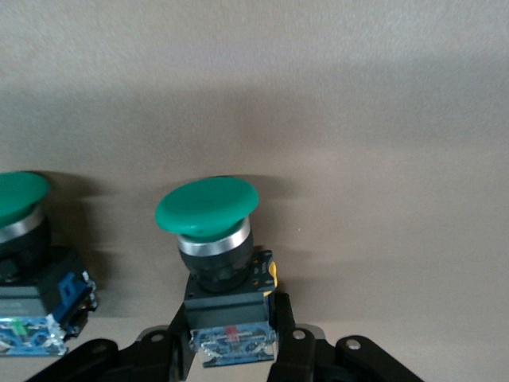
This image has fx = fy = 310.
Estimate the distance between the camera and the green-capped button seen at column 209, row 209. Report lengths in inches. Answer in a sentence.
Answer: The depth of the green-capped button seen at column 209, row 209 is 4.4 inches.
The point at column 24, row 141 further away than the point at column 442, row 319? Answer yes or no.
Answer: no
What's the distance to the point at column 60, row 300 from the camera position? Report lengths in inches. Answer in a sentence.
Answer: The z-distance from the camera to the point at column 60, row 300 is 5.3 inches.
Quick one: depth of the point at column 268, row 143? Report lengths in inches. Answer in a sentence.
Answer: From the viewpoint of this photo, the point at column 268, row 143 is 5.0 inches away.
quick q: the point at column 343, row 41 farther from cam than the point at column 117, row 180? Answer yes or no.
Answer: no
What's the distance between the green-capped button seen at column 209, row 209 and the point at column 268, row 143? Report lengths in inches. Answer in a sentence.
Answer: The direct distance between the green-capped button seen at column 209, row 209 and the point at column 268, row 143 works out to 1.5 inches.
